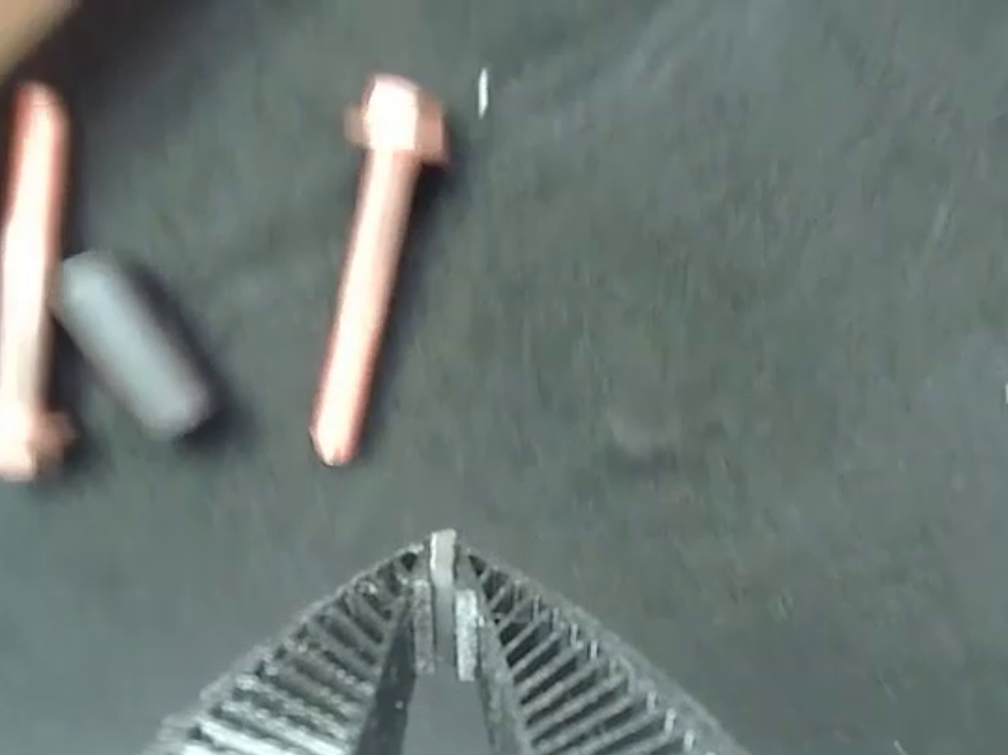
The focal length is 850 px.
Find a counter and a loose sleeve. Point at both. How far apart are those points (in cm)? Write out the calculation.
Counter: pixel (786, 374), depth ≈ 17.9 cm
Loose sleeve: pixel (133, 344), depth ≈ 17.3 cm
Difference in the image plane ≈ 13.4 cm
Depth difference = 17.9 - 17.3 = 0.6 cm
Distance = sqrt(difference in the image plane^2 + depth difference^2) = sqrt(13.4^2 + 0.6^2) = 13.4 cm
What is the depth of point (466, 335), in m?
0.18
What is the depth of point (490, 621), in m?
0.12
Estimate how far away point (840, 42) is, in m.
0.17
